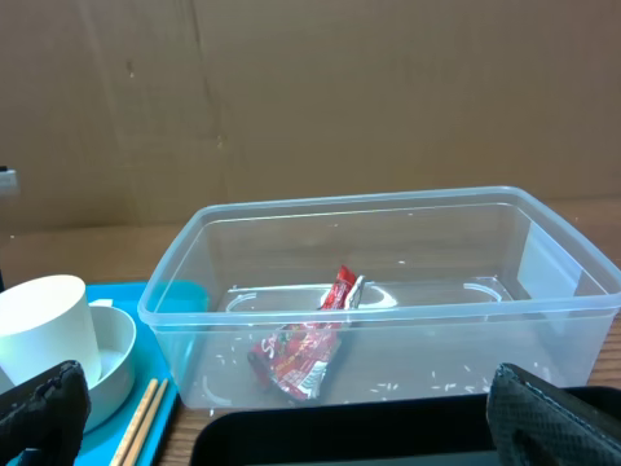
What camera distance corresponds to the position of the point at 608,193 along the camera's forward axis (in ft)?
1.990

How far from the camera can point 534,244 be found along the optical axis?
1.219ft

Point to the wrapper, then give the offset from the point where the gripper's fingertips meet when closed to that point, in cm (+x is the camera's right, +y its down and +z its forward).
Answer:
(303, 350), offset (0.1, 4.5, 19.1)

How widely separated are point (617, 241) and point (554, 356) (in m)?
0.295

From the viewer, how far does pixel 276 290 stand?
0.455 meters

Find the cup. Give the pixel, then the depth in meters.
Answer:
(39, 339), 0.278 meters

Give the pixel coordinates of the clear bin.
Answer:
(386,304)

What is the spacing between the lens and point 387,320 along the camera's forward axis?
10.36 inches

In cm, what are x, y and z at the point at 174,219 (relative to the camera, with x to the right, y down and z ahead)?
(-21.7, -2.1, 65.4)

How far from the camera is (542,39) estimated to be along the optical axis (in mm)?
516

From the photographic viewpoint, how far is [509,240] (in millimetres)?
415

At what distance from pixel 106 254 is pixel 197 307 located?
0.280m

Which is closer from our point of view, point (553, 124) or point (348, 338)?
point (348, 338)

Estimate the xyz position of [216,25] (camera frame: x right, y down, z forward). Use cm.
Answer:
(-11.8, -26.1, 51.9)

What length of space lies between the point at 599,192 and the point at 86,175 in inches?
29.49

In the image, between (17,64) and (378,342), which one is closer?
(378,342)

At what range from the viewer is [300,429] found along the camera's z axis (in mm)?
261

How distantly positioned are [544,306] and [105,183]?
1.964 ft

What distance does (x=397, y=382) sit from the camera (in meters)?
0.305
